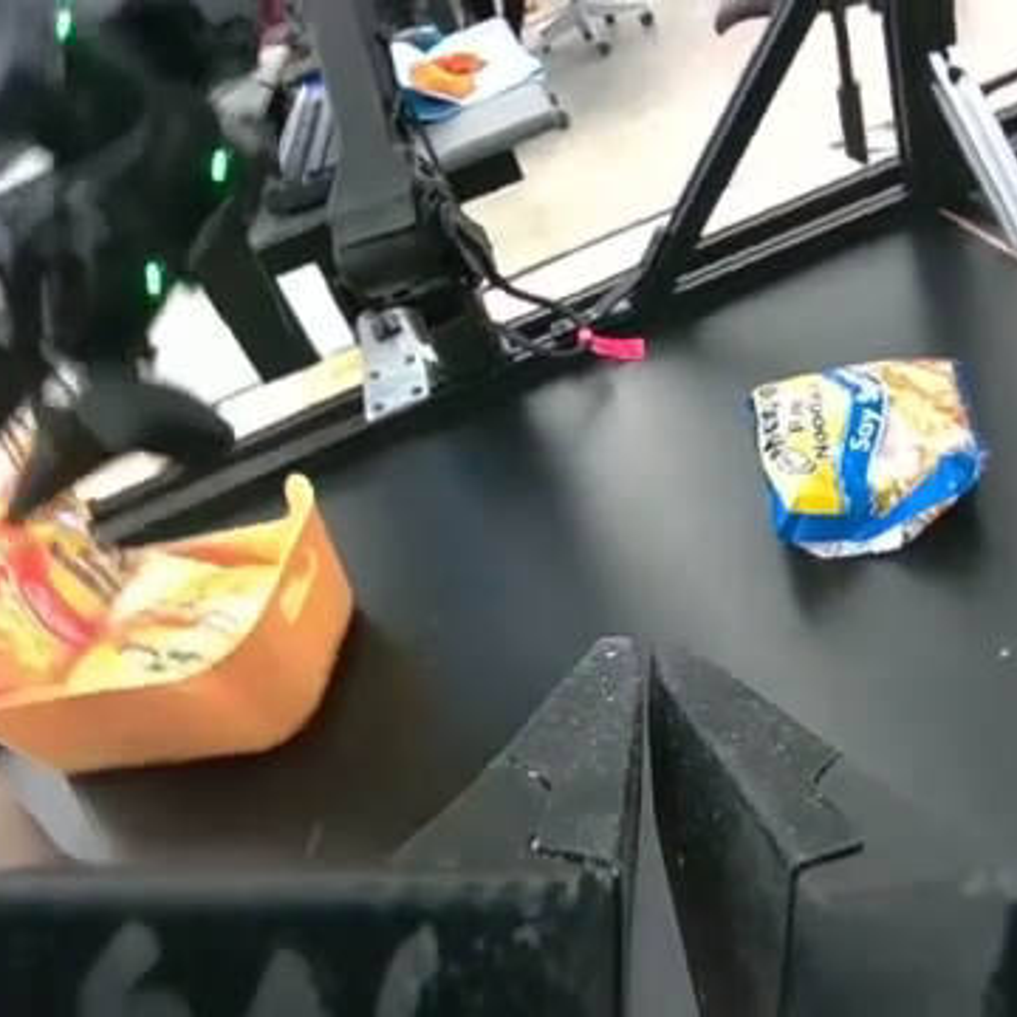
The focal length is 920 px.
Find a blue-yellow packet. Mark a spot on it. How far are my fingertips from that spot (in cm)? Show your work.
Where the fingertips would meet: pixel (643, 677), depth ≈ 11.0 cm
Blue-yellow packet: pixel (868, 439), depth ≈ 43.7 cm
Forward = object depth − fingertip depth = 43.7 − 11.0 = 32.7 cm
Right of the fingertips ≈ 13.8 cm
Down from the fingertips ≈ -5.6 cm
Total distance = √(forward² + right² + down²) = √(32.7² + 13.8² + (-5.6)²) = 35.9 cm
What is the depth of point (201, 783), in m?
0.469
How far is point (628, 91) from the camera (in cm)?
370.0
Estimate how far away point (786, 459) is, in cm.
44.2
